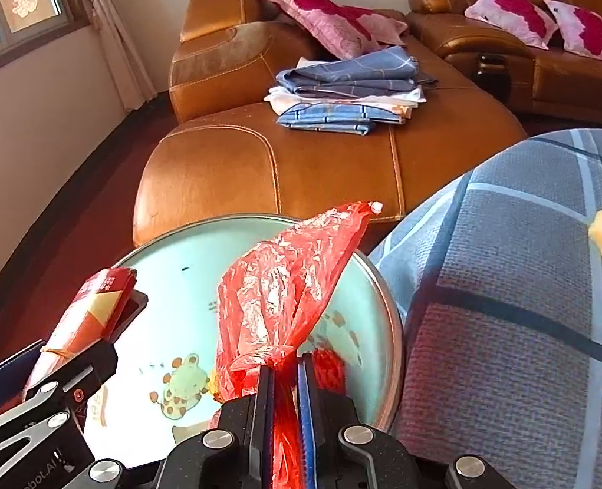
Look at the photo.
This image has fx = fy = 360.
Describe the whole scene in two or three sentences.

A gripper holds a crumpled red plastic bag over a round, pale green surface with cartoon animal pictures, and a red and gold packet lies to the left. Behind it is a brown leather sofa with a pile of folded clothes and pink cushions. Blue checked fabric fills much of the right side.

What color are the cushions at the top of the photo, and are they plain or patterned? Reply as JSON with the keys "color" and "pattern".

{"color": "pink", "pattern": "patterned"}

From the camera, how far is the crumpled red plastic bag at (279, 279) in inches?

5.6 inches

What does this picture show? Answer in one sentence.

It shows a black gripper grasping a red plastic bag above a round pale green surface in a room with brown leather sofas.

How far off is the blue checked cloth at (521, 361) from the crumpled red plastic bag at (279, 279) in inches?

4.5 inches

